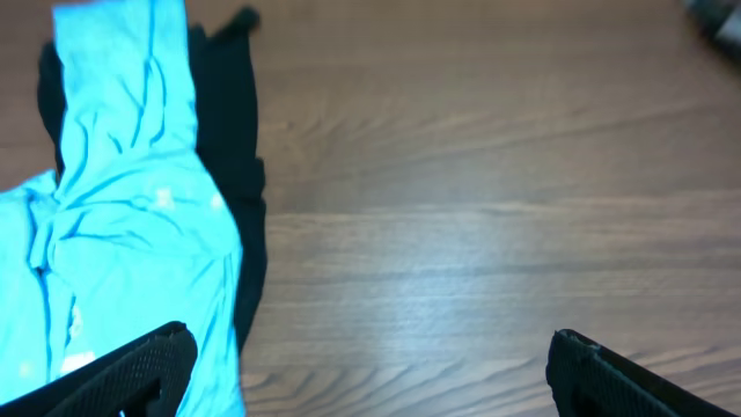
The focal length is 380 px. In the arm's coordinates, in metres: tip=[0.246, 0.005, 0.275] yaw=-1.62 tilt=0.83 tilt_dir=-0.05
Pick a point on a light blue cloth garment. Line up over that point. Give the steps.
Light blue cloth garment: pixel (124, 235)
Going straight down, the gripper lands at: (367, 354)
Error right in the picture ≈ -0.242 m
Error up in the picture ≈ 0.105 m
Picture right, in the arm's axes = (cos(yaw), sin(yaw)) = (cos(-1.62), sin(-1.62)) = (-0.049, -0.999)
Picture up, in the arm's axes = (-sin(yaw), cos(yaw)) = (0.999, -0.049)
Move = error right × picture right + error up × picture up = -0.242 × (-0.049, -0.999) + 0.105 × (0.999, -0.049) = (0.117, 0.237) m
Goal = tip + move = (0.246, 0.005) + (0.117, 0.237) = (0.363, 0.242) m
Length of the move = √(0.117² + 0.237²) = 0.264 m
Lined up before moving (within 0.02 m)? 0.264 ≥ 0.02, so no
